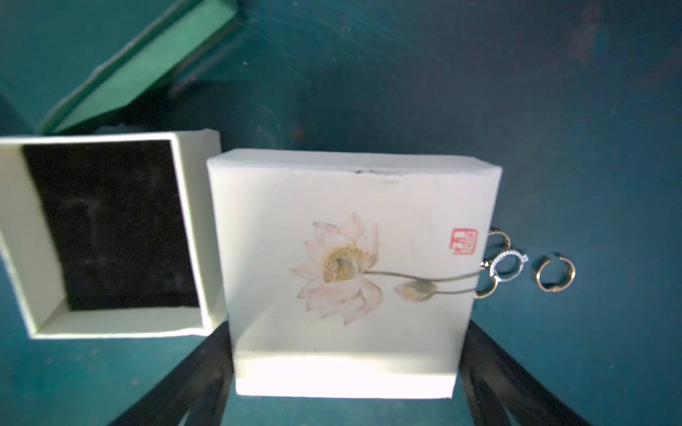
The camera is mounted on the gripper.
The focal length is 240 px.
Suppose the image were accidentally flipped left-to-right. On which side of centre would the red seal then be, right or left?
left
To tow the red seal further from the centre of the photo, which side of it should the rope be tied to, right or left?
right
